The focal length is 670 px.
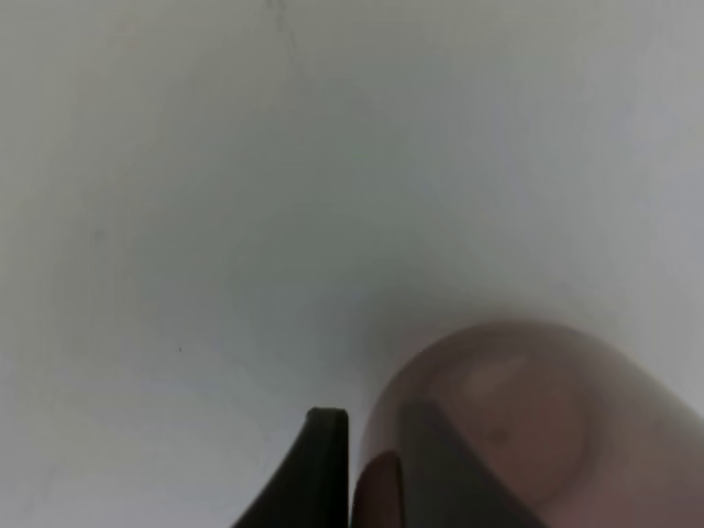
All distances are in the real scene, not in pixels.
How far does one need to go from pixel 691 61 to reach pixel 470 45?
4.1cm

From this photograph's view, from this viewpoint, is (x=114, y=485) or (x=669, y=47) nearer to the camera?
(x=669, y=47)

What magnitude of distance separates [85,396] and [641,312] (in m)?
0.12

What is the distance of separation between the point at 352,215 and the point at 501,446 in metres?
0.06

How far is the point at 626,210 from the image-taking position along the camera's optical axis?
0.433ft

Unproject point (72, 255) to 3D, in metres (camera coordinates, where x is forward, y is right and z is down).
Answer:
(0.137, -0.057, -0.001)

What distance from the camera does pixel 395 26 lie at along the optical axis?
0.13 meters

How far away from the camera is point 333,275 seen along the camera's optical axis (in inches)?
5.37

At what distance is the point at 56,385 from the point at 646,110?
0.430 feet

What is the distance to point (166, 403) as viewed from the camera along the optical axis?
0.469ft

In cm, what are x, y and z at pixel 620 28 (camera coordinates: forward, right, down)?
(12.5, 5.0, -4.3)

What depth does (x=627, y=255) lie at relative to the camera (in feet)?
0.44

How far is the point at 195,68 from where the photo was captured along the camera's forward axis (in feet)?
0.42

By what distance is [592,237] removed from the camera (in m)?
0.13

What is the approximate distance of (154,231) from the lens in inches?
5.34

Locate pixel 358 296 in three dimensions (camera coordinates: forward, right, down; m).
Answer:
(0.137, 0.002, 0.008)

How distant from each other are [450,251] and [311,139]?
3.5 cm

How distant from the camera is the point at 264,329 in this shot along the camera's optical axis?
139mm
